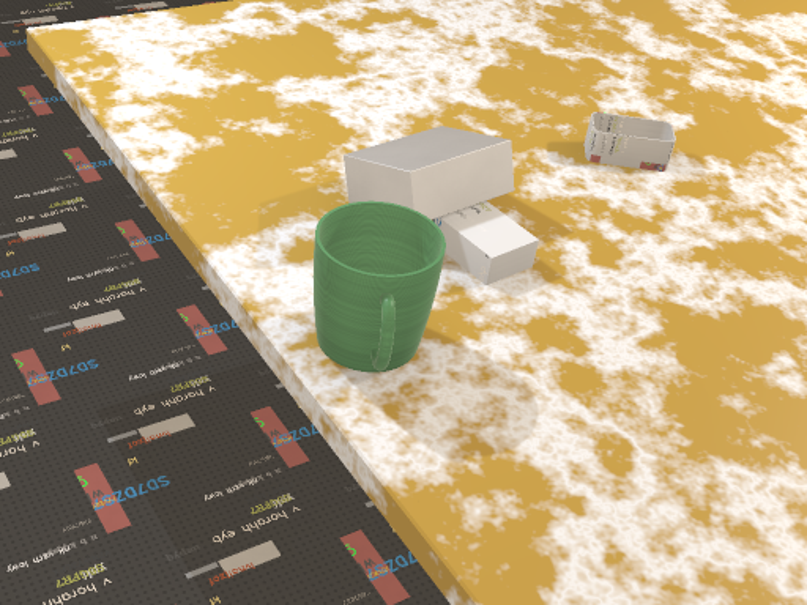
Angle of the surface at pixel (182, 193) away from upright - 90°
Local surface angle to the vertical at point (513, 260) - 0°
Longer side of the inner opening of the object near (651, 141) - 3 inches
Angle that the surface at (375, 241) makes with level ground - 87°
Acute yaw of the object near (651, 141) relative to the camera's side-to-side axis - 3°
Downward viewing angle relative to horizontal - 38°
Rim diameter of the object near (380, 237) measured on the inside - 4 inches
